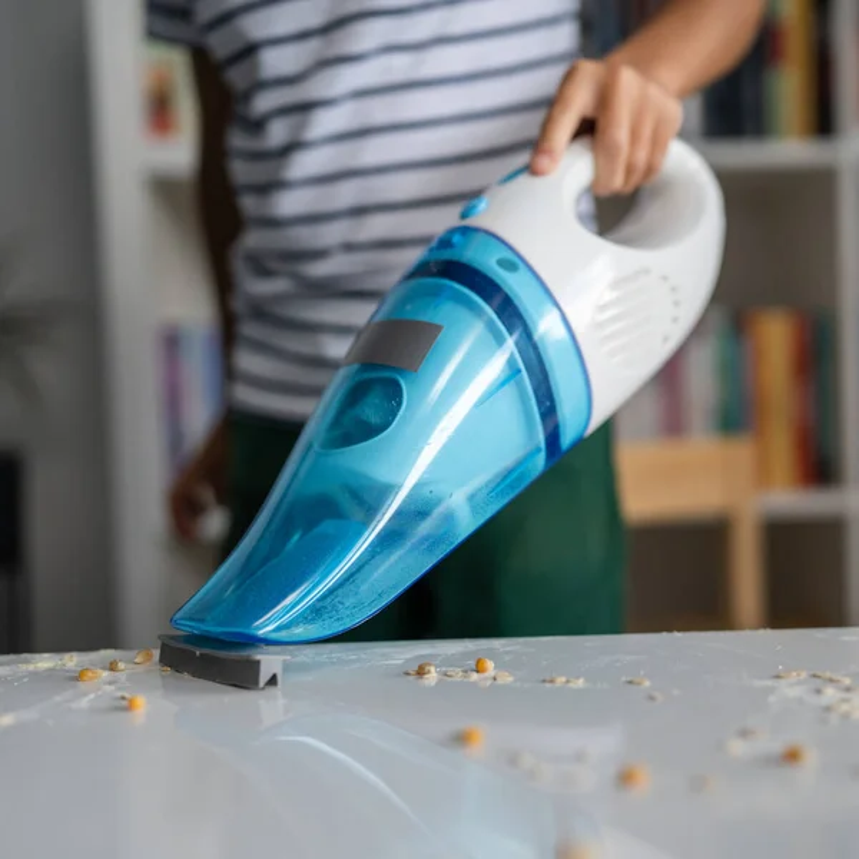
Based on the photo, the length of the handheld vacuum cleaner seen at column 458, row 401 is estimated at 0.392 m.
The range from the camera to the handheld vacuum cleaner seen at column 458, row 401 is 0.959 m.
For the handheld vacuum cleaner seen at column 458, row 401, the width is 0.123 m.
